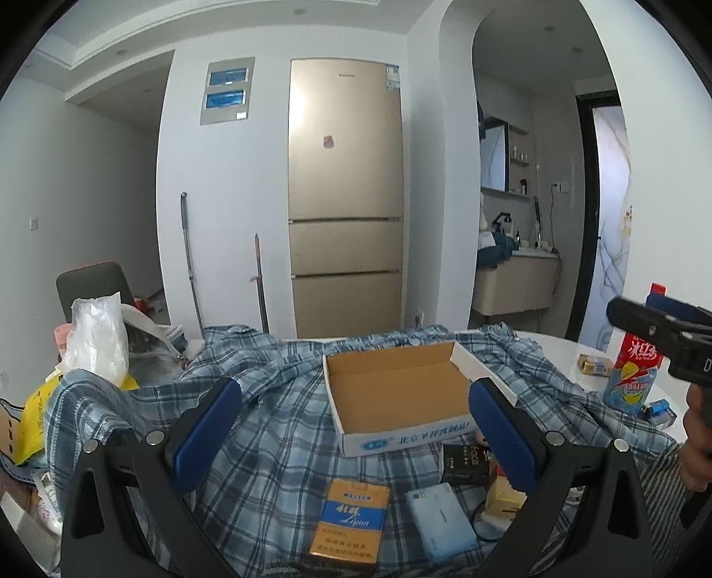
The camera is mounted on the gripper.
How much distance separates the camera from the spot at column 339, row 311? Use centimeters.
129.4
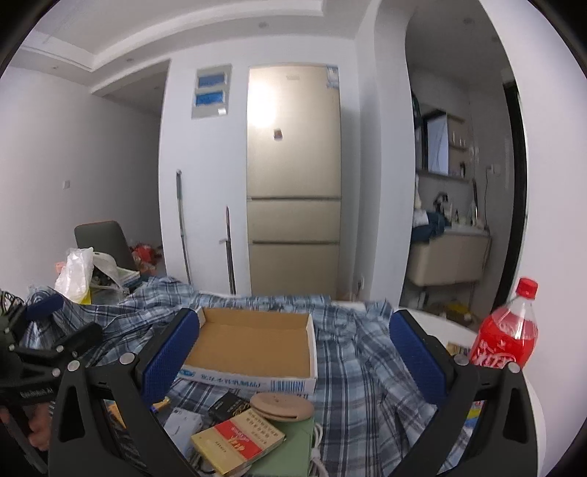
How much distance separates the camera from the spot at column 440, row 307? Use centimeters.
177.6
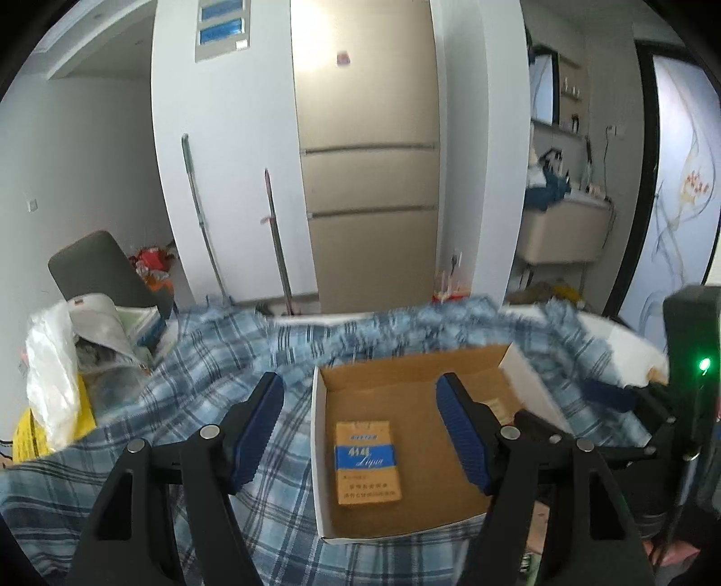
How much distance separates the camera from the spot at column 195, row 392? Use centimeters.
27.8
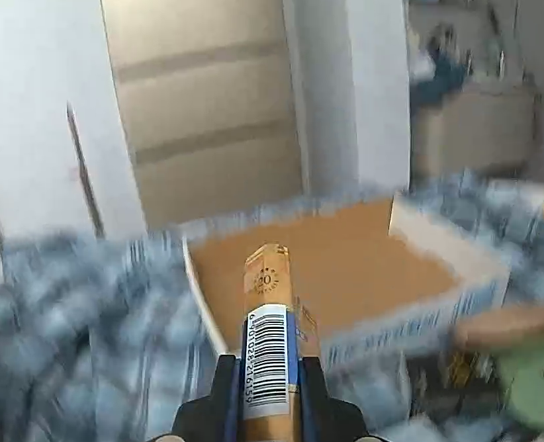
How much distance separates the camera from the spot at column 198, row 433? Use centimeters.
7.9
